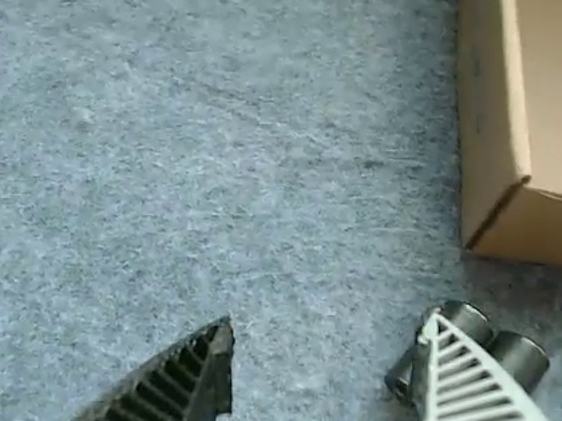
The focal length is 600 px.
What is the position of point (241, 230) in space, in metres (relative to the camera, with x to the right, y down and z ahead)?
(-0.014, 0.007, 0.218)

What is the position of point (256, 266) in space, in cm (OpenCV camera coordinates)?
(-0.9, 2.0, 21.2)

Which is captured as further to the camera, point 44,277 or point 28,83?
point 28,83

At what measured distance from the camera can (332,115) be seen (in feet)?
0.791

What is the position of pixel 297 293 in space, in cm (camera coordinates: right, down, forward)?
(0.6, 2.9, 20.7)

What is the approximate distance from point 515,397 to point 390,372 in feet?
0.290

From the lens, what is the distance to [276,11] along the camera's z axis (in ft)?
0.870

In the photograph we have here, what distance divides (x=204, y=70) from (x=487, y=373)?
0.182 meters

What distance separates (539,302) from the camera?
207mm

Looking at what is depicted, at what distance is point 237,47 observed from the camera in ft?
0.841

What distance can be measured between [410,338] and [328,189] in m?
0.062

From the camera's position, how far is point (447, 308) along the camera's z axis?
193mm

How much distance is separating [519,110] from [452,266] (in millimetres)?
60

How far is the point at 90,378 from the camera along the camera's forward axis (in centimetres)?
19.3

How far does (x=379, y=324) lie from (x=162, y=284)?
76mm

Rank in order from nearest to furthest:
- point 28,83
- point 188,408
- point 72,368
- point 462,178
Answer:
point 188,408 → point 72,368 → point 462,178 → point 28,83

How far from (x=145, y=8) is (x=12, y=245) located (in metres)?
0.118

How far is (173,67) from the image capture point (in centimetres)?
25.1

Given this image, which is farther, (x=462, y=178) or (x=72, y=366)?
(x=462, y=178)

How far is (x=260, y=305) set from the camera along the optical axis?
20.5cm

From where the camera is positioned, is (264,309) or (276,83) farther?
(276,83)

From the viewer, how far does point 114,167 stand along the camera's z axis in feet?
0.752

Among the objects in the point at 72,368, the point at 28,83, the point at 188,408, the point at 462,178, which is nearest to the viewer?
the point at 188,408
